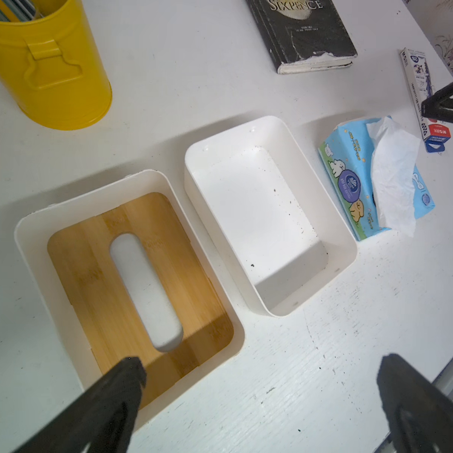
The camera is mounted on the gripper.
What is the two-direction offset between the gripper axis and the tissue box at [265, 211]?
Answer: right: 4 millimeters and down: 43 millimeters
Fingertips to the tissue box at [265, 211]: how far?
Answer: 230 millimeters
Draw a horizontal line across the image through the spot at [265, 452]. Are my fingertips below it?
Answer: no
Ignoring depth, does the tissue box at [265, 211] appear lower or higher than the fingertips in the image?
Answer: higher
